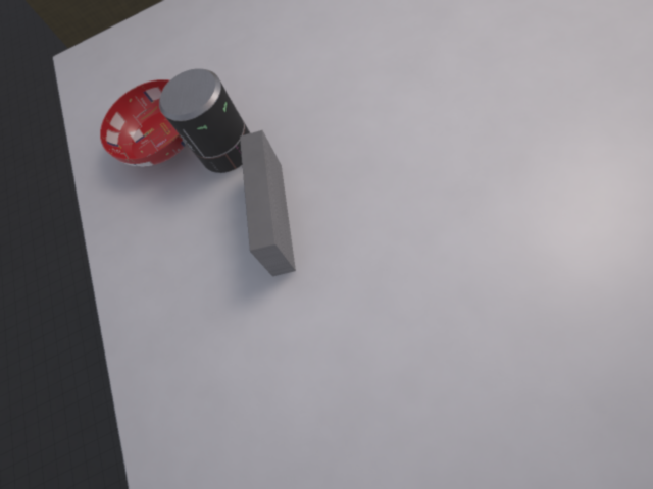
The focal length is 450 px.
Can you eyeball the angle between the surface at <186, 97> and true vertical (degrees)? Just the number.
90
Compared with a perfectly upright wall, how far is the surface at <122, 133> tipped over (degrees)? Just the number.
42
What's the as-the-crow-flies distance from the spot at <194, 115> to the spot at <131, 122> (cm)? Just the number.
20.8
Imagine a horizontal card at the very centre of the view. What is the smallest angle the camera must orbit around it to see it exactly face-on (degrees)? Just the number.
28
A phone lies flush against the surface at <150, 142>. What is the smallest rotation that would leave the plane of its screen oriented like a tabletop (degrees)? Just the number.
0
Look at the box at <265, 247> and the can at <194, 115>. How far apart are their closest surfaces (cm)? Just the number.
2.4
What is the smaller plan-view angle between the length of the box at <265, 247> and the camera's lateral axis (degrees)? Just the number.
81
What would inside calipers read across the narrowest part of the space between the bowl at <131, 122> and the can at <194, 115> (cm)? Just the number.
0.5
